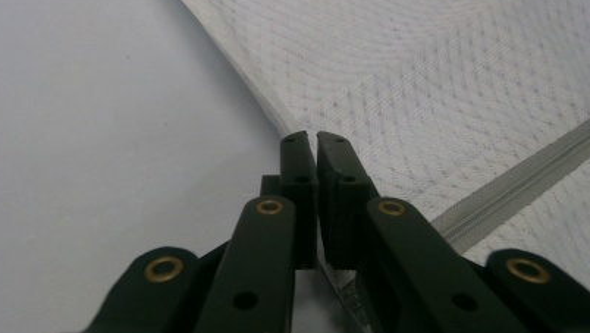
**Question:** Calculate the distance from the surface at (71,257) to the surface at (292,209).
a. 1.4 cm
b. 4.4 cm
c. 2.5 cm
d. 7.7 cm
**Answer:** d. 7.7 cm

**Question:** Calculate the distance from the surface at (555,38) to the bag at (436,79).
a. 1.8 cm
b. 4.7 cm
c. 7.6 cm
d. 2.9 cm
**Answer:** c. 7.6 cm

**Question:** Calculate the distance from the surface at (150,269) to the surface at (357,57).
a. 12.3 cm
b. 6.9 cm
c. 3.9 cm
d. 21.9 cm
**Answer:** a. 12.3 cm

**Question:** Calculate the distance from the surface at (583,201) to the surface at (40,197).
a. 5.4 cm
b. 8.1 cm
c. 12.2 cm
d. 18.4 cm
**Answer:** d. 18.4 cm

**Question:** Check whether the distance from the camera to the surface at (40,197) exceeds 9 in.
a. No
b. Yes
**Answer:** a. No

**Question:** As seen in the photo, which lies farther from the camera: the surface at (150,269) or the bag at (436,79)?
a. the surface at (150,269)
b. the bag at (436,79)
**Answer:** b. the bag at (436,79)

